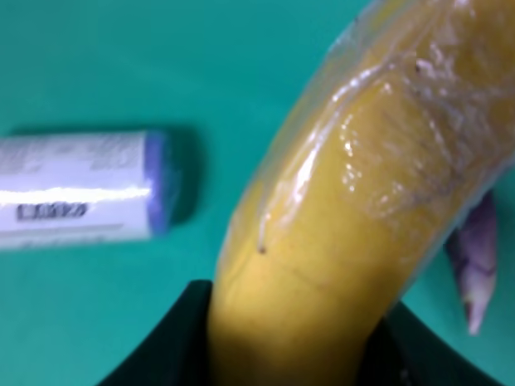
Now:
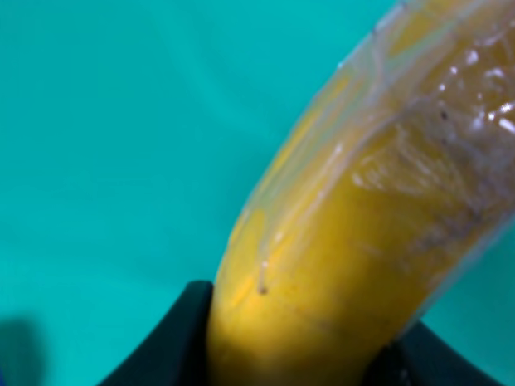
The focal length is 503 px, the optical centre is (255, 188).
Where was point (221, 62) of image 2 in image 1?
out of view
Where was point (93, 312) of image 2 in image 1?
[242, 130]
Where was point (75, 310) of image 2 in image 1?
[227, 125]
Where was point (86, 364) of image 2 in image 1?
[233, 172]
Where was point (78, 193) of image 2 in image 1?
[239, 23]
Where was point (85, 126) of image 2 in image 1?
out of view
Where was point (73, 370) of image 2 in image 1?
[221, 175]
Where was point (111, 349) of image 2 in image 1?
[255, 163]
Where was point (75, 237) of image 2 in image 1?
[232, 62]
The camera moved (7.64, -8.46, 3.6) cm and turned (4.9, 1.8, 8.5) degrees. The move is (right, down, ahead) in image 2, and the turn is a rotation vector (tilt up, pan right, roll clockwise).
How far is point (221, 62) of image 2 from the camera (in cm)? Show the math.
In image 1: out of view, so can't triangulate
Depth by eye ≈ 34.4 cm
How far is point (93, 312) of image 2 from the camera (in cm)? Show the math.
In image 1: (242, 130)
Lens distortion: small
Corrected for the turn = (242, 130) rotated by (-4.9, -1.8, -8.5) degrees = (221, 177)
Parallax in y = 177 - 312 = -135 px
Pixels from centre = 177 - 188 = -11 px
Depth = (focal length * move down - pixels from centre * move ahead) / parallax = (503 * (-8.46) - (-11) * 3.6) / (-135) = (-4255.38 - (-39.6)) / (-135) = -4215.78 / (-135) = 31.2 cm
